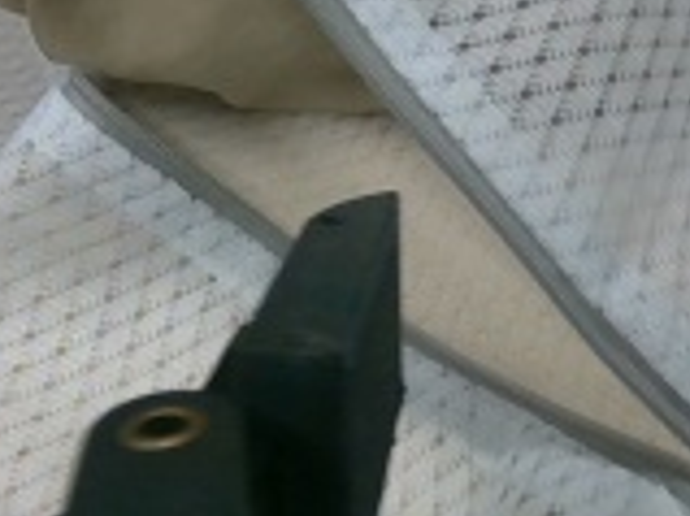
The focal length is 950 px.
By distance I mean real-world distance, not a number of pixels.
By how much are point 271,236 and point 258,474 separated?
0.13 meters

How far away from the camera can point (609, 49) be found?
7.37 inches

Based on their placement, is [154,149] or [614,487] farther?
[154,149]

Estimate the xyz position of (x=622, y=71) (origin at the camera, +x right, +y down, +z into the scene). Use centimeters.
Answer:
(5.8, -3.9, 18.8)

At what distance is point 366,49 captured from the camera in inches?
7.07

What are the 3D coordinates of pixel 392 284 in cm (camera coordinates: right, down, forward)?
(0.5, 0.3, 9.5)

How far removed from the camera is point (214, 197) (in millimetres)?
213

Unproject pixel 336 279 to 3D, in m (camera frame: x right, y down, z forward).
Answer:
(0.000, 0.002, 0.085)

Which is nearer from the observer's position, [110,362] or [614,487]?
[614,487]

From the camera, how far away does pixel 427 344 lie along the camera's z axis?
0.19 metres

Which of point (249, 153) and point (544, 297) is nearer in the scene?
point (544, 297)

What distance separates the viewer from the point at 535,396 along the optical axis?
18.0 cm

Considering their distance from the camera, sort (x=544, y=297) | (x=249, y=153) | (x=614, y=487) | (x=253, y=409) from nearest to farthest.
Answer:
(x=253, y=409) → (x=614, y=487) → (x=544, y=297) → (x=249, y=153)

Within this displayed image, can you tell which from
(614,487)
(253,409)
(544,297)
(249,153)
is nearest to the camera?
(253,409)

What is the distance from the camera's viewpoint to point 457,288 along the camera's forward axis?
19.4 cm

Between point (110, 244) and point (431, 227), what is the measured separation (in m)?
0.07

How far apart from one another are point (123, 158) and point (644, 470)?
0.13 metres

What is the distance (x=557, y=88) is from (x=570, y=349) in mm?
52

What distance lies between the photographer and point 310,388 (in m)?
0.07

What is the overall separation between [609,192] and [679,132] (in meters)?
0.02

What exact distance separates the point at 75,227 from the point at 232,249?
1.39 inches

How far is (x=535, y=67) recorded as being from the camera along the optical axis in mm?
184

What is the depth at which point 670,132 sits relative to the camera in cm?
19.2
